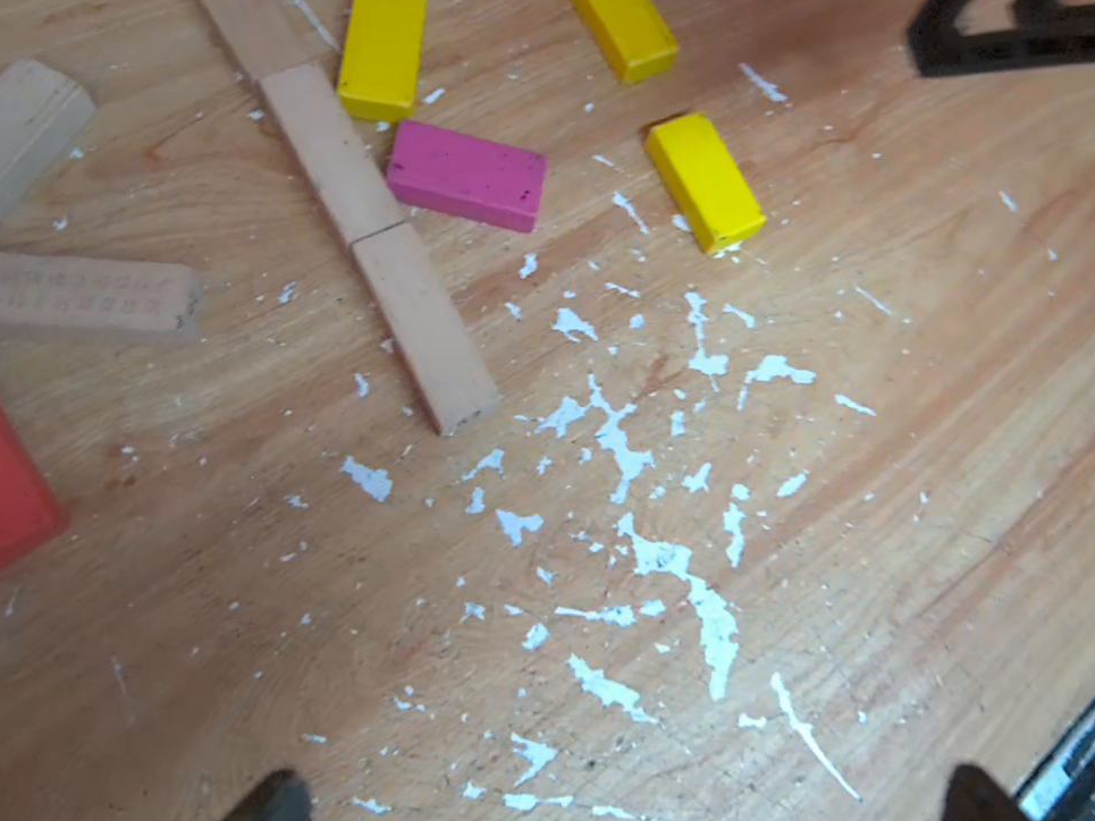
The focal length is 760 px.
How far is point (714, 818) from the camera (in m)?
0.268
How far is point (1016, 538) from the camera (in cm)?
33.4
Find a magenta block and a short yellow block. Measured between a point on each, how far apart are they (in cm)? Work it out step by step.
Magenta block: pixel (457, 174), depth ≈ 30.6 cm
Short yellow block: pixel (722, 211), depth ≈ 33.3 cm
Difference in the image plane ≈ 11.0 cm
Depth difference = 33.3 - 30.6 = 2.7 cm
Straight-line distance = √(difference in the image plane² + depth difference²) = √(11.0² + 2.7²) = 11.3 cm
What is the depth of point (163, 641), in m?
0.244
